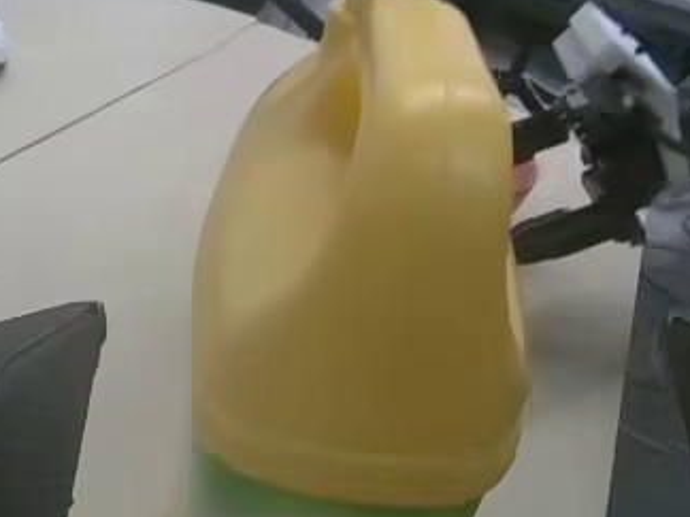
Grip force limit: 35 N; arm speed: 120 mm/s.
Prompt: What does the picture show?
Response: A large yellow plastic jug with a built-in handle is in front of a pale tabletop, with dark gripper fingers and another robotic gripper nearby.

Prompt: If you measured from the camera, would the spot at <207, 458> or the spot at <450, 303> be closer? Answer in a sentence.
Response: That would be the spot at <450, 303>.

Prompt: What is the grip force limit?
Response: The grip force limit is 35 N.

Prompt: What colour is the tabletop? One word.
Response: White

